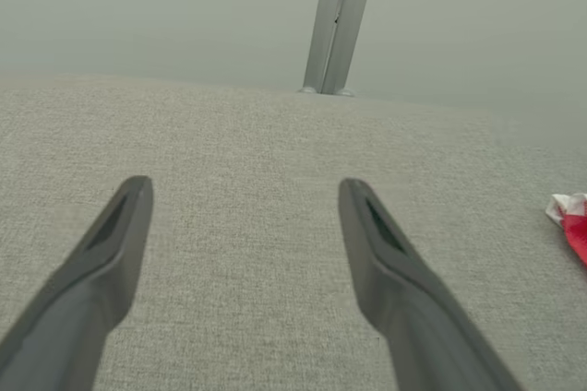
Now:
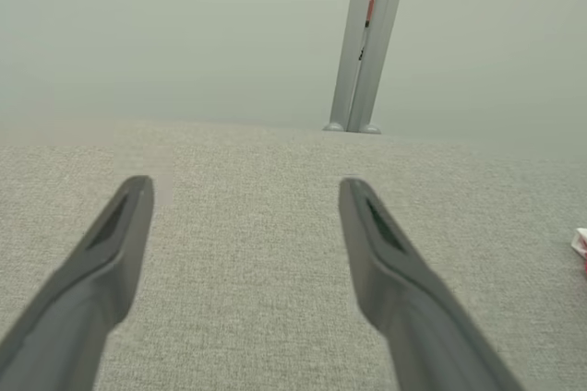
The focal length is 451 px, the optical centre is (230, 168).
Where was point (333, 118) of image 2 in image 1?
[307, 81]
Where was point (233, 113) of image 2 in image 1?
[203, 75]
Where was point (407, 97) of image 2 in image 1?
[383, 61]
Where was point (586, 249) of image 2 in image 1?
[560, 216]
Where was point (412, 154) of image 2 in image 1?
[384, 116]
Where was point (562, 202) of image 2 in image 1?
[537, 168]
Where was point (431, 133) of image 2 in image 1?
[406, 99]
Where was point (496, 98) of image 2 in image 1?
[472, 64]
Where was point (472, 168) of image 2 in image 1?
[445, 132]
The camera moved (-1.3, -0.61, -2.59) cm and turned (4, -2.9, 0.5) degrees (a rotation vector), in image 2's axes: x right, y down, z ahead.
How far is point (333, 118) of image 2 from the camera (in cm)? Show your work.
Same point in image 1: (307, 81)
Lens distortion: small
With the camera's turn undone = (307, 81) rotated by (-4, 2.9, -0.5) degrees = (329, 112)
Disparity in y = 112 - 118 = -6 px, too small to triangulate
Depth ≈ 80.1 cm
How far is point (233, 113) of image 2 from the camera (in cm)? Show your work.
Same point in image 1: (203, 75)
Lens distortion: small
With the camera's turn undone = (203, 75) rotated by (-4, 2.9, -0.5) degrees = (225, 108)
Disparity in x = 225 - 233 = -8 px, too small to triangulate
Depth ≈ 79.4 cm
